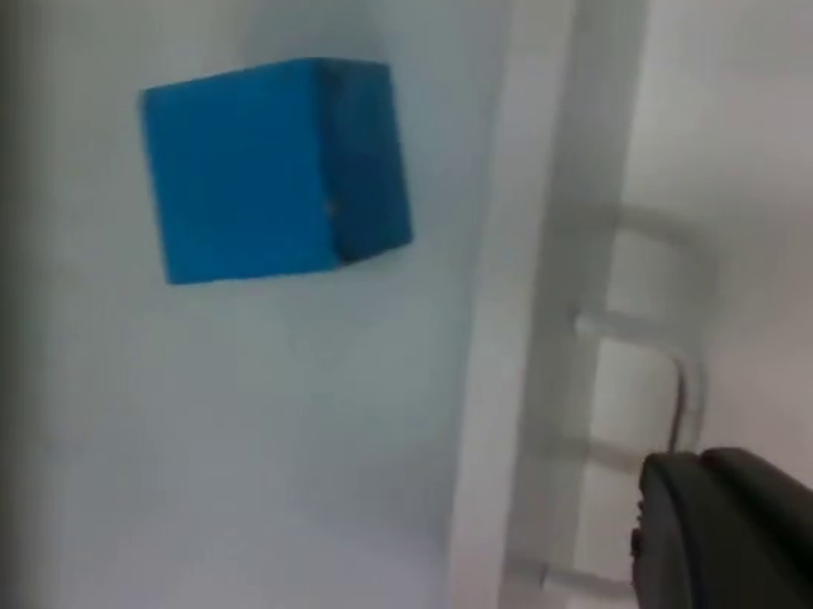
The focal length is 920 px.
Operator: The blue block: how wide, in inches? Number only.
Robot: 2.7
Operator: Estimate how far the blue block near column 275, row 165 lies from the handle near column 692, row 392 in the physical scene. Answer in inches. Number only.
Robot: 4.5
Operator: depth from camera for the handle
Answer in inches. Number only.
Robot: 8.8
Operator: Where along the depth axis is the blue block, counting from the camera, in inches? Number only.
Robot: 8.8
